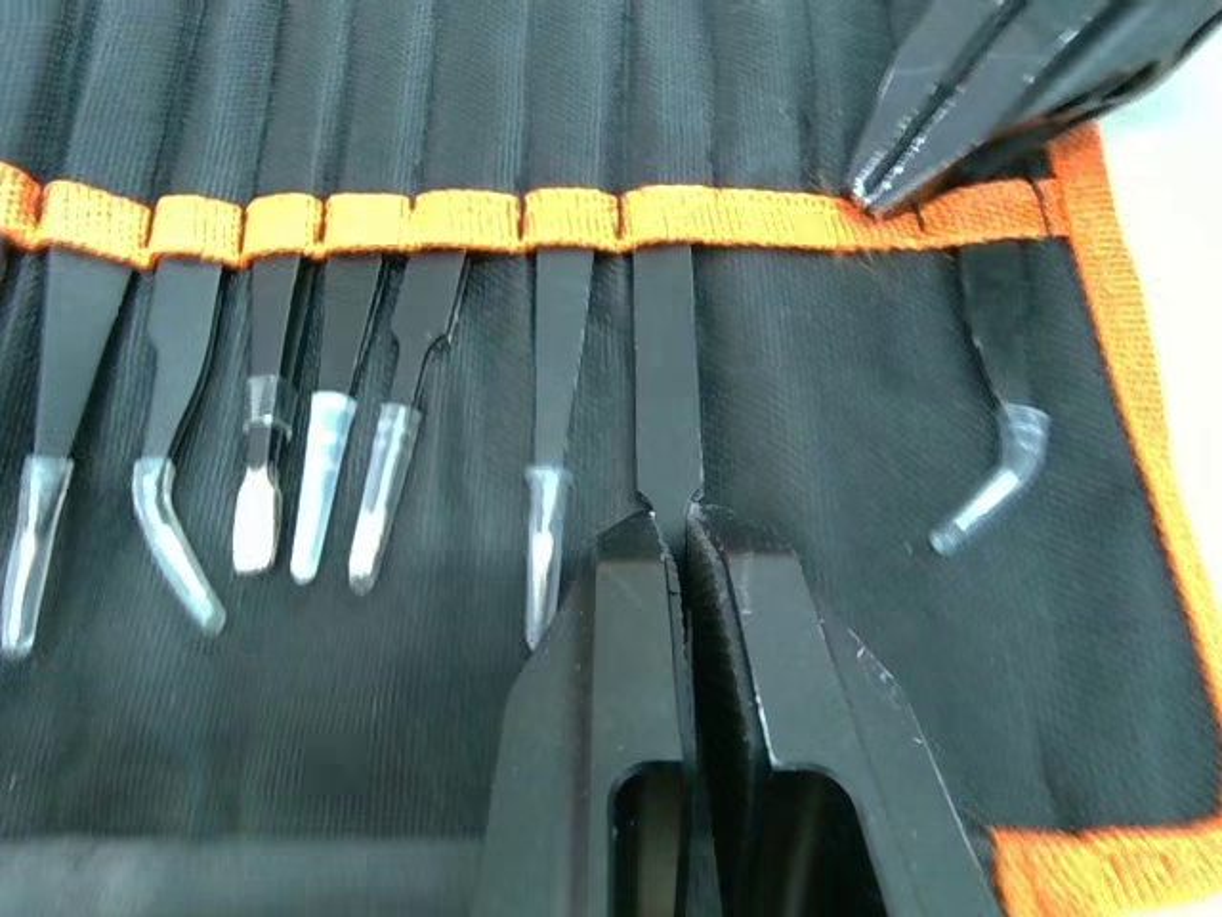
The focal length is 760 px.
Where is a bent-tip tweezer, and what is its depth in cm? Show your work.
Position in the image: (430, 295)
Opposite edges: (349, 560), (442, 253)
Size in pixels = sqrt((442 - 349)^2 + (560 - 253)^2) = 321 px
True size: about 4.9 cm
Depth = focal length * true size / size in pixels = 760 * 4.9 / 321 = 11.6 cm
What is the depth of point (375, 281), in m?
0.118
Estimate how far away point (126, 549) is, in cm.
10.8
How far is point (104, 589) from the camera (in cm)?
10.6
